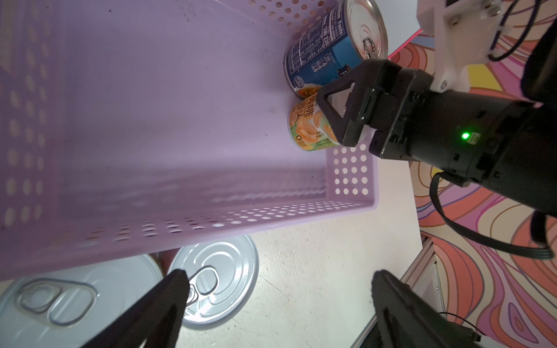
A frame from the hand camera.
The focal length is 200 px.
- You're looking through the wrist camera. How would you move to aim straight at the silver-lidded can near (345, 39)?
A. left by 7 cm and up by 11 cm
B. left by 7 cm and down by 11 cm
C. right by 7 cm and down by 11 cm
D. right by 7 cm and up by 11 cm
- D. right by 7 cm and up by 11 cm
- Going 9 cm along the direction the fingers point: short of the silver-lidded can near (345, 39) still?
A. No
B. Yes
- B. Yes
